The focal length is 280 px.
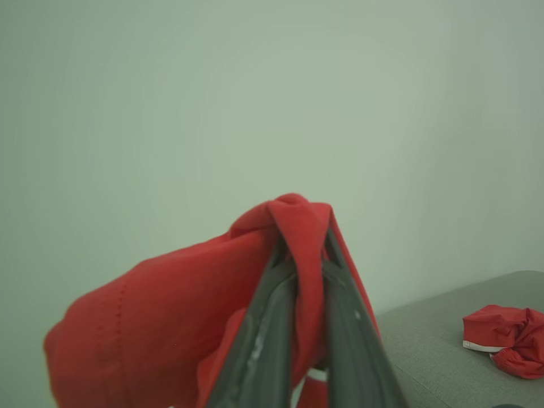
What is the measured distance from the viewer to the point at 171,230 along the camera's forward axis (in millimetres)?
552

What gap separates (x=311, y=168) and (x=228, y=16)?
13.43 inches

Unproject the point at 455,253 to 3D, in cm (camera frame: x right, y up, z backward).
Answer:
(66.3, -17.8, -90.6)

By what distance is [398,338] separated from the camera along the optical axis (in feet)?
2.021

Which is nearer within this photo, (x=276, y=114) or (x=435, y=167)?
(x=276, y=114)

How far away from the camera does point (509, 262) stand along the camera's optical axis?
109.0 centimetres

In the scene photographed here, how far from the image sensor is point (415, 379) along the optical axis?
50.1 centimetres

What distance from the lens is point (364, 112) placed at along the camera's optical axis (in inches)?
26.98

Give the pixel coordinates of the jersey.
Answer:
(167, 305)

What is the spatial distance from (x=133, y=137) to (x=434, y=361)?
2.407 feet

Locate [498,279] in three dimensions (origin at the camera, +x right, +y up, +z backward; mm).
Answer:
(868, -289, -927)

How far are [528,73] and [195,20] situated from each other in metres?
1.233

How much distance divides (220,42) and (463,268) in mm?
1065

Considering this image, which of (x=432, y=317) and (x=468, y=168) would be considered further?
(x=468, y=168)

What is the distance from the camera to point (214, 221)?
1.906 feet

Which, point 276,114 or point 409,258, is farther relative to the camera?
point 409,258

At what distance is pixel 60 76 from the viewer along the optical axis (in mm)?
453

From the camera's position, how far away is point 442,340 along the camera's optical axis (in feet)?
1.888
